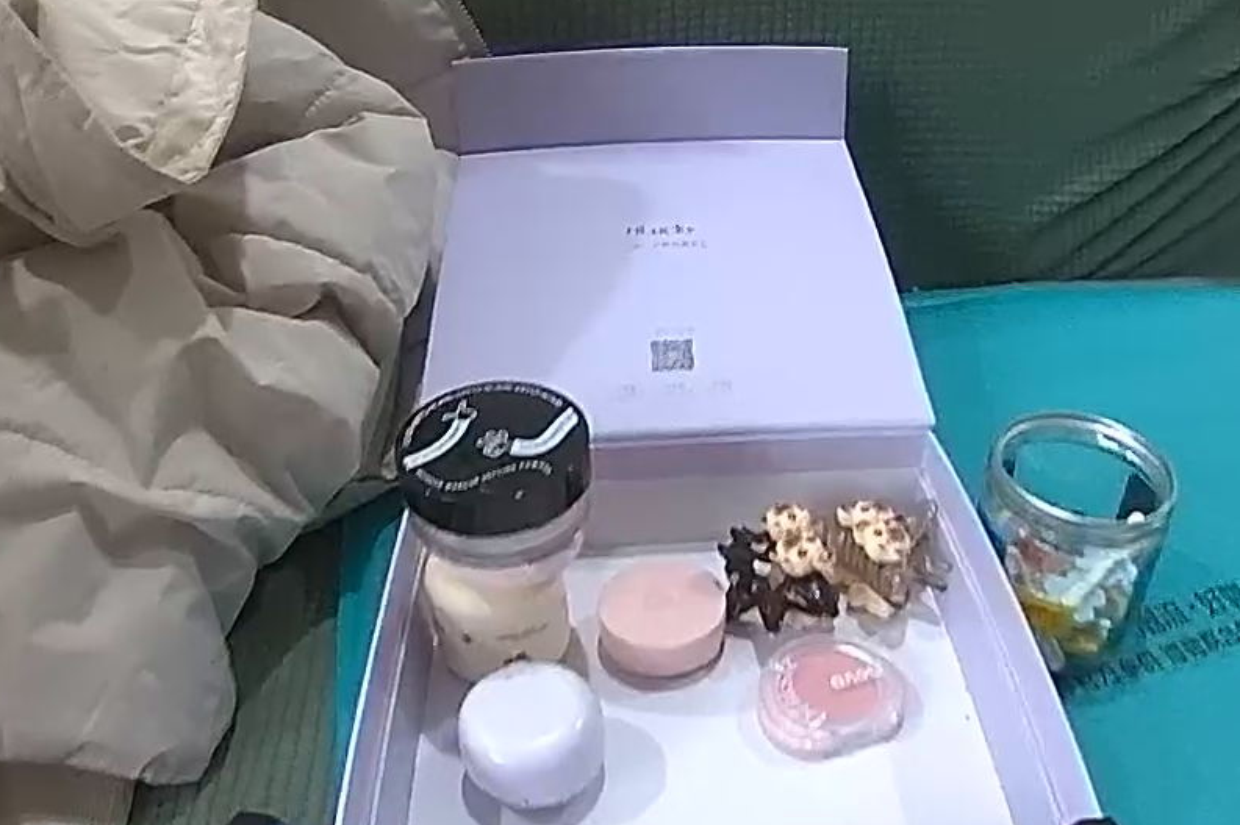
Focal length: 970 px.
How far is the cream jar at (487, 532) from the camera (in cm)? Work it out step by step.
Real span ≈ 5.4 cm
Endpoints: (418, 532), (580, 532)
Span in pixels = 580 - 418 = 162 px
Distance from the camera = focal length · real span / span in pixels = 970 · 5.4 / 162 = 32.3 cm
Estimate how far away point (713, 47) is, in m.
0.48
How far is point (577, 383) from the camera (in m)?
0.41
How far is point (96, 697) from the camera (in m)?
0.30
